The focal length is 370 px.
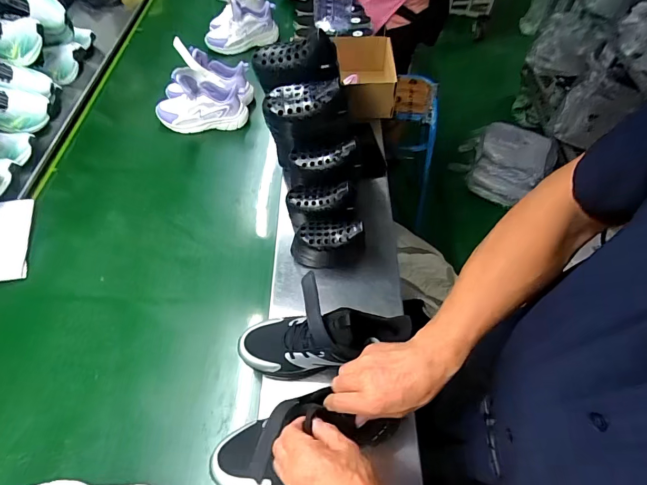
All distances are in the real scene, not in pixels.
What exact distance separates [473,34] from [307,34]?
1.70m

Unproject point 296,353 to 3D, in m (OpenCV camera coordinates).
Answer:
(-0.039, 0.163, 0.539)

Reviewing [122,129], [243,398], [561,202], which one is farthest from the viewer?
[122,129]

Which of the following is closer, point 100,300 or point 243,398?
point 243,398

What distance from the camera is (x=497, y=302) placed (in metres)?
0.39

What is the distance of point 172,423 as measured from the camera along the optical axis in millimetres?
578

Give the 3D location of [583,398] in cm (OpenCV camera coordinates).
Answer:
(17.8, 10.7, 25.3)

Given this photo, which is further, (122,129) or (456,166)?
(456,166)

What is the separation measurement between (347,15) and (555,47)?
1329mm

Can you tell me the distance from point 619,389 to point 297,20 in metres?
1.16

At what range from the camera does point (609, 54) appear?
1.39 metres

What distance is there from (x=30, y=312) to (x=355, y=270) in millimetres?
624

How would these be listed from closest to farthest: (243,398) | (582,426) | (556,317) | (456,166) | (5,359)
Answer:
1. (582,426)
2. (556,317)
3. (243,398)
4. (5,359)
5. (456,166)

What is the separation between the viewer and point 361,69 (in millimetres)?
1013

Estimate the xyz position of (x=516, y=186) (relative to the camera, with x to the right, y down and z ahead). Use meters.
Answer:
(0.798, -0.230, 1.527)

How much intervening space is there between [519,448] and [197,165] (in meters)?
0.84

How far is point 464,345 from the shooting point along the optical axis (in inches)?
15.56

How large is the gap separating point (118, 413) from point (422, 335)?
1.625 feet

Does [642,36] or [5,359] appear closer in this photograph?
[5,359]

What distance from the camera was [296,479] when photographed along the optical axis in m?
0.35

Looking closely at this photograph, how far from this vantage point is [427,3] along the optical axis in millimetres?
1191

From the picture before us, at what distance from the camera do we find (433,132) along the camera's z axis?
1.19 m

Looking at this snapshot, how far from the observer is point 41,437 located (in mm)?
564
